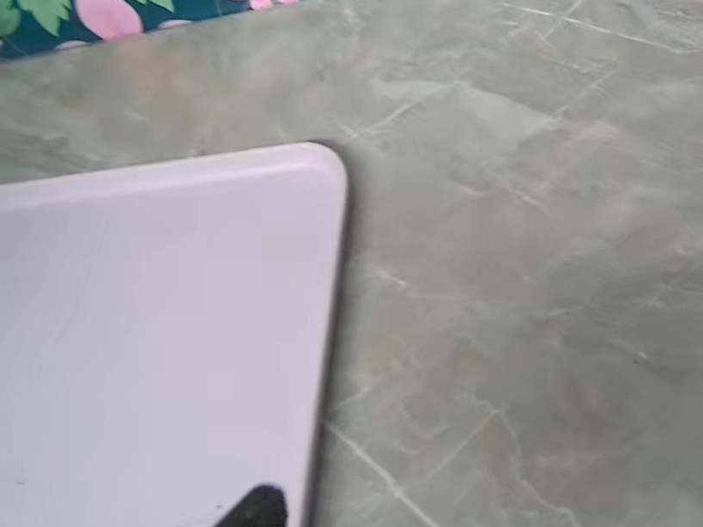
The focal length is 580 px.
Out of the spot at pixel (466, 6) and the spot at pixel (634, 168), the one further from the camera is the spot at pixel (466, 6).
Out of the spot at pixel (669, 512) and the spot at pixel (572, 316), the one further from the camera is the spot at pixel (572, 316).
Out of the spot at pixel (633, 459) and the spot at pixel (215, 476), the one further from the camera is the spot at pixel (215, 476).
